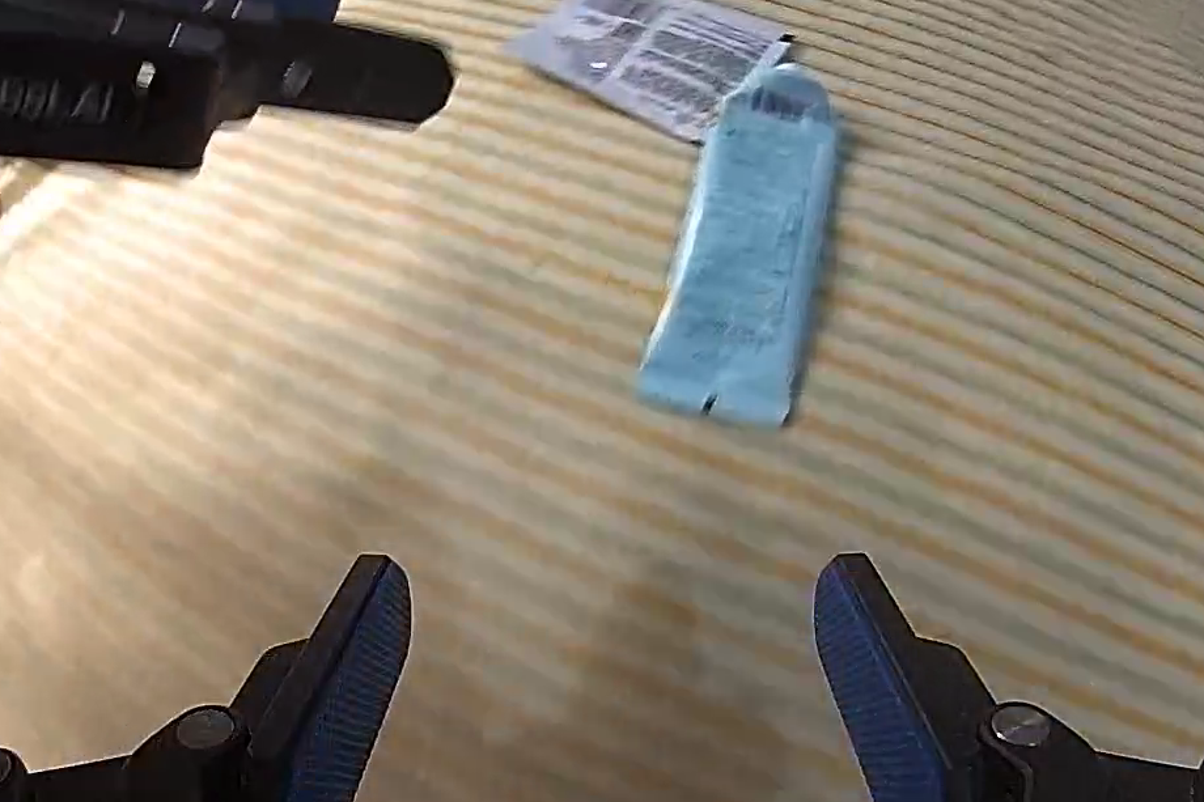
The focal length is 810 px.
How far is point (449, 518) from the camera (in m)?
0.188
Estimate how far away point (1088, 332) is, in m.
0.191
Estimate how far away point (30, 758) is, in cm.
16.8
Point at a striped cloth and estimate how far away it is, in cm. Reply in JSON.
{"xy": [1127, 386], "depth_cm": 18.3}
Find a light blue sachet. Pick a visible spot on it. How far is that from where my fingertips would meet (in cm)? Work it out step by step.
Where the fingertips would meet: at (618, 585), depth ~ 12.9 cm
Light blue sachet: at (734, 322), depth ~ 19.9 cm
Forward = object depth - fingertip depth = 19.9 - 12.9 = 7.0 cm
Right of the fingertips ~ 3.0 cm
Down from the fingertips ~ -4.7 cm
Distance = sqrt(forward**2 + right**2 + down**2) = sqrt(7.0**2 + 3.0**2 + (-4.7)**2) = 8.9 cm
